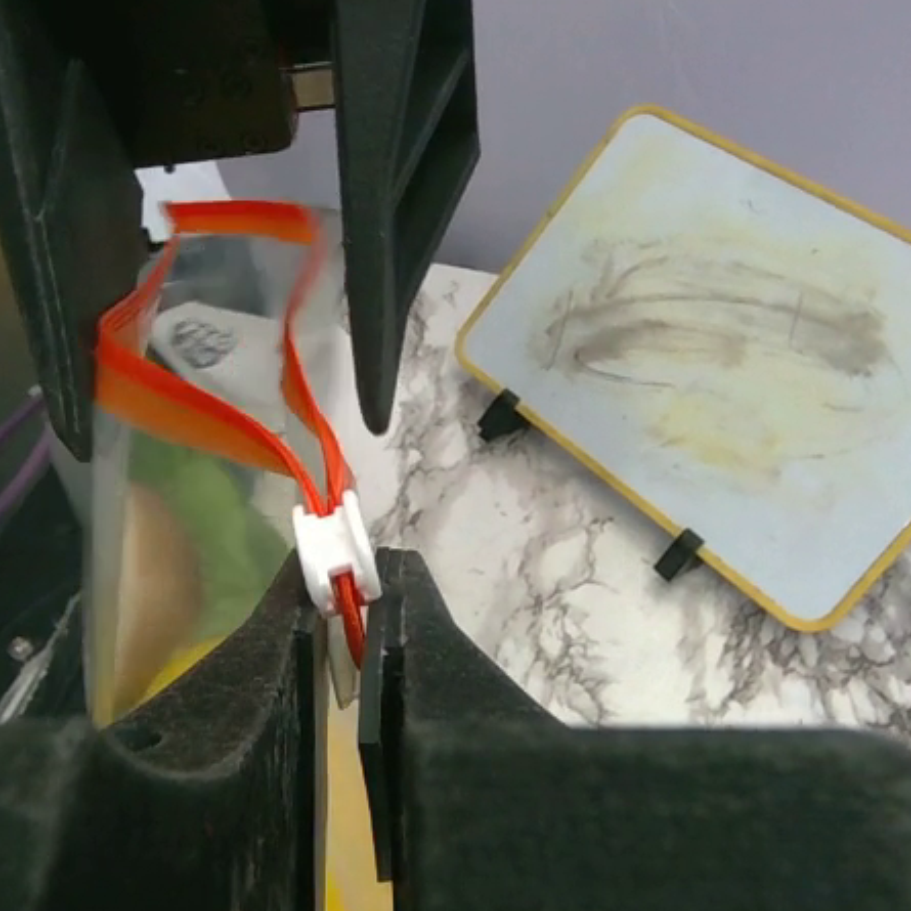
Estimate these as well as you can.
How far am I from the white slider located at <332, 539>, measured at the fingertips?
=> 2.3 centimetres.
